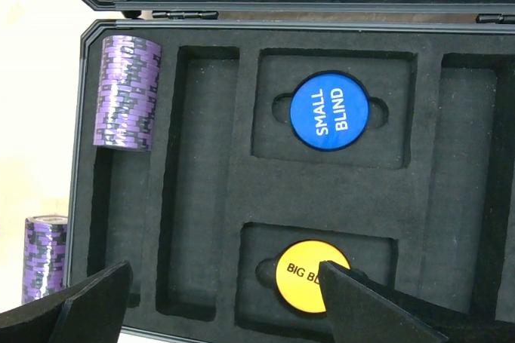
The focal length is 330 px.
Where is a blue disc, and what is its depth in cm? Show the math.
Pixel: (329, 102)
Endpoints: (290, 111), (368, 111)
Size in pixels = 368 - 290 = 78 px
True size ≈ 4.9 cm
Depth = focal length * true size / size in pixels = 330 * 4.9 / 78 = 20.7 cm
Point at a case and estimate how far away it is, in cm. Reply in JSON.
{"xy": [420, 199], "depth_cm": 18.4}
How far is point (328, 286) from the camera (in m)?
0.130
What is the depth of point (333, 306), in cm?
12.5
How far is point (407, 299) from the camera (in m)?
0.090
